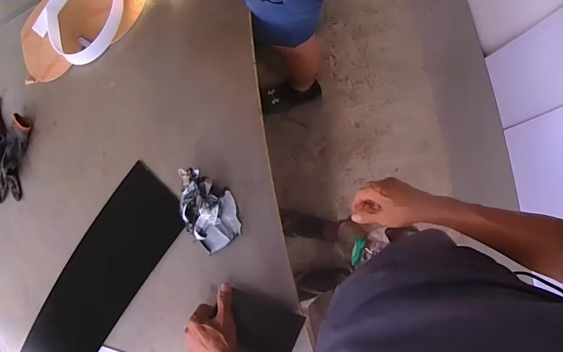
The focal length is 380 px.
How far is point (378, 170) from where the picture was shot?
144.0 centimetres

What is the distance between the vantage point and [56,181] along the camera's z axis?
65.7 centimetres

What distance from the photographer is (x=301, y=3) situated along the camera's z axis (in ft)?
2.109

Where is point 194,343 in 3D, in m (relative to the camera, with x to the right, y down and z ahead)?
(-0.158, 0.274, 0.567)

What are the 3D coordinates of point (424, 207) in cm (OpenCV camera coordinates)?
(19.0, 4.5, 47.8)

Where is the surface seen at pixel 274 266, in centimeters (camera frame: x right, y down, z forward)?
(-1.7, 15.8, 64.3)

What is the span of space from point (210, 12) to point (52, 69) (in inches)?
15.22

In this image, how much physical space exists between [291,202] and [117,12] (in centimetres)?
93.7

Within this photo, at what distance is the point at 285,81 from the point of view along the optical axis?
4.650ft

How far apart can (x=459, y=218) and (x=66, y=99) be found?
30.01 inches

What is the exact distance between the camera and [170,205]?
66.2cm

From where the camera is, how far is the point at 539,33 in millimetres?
876

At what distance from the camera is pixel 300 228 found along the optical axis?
1.316m

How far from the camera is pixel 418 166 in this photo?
142.3 cm

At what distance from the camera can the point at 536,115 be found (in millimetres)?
977
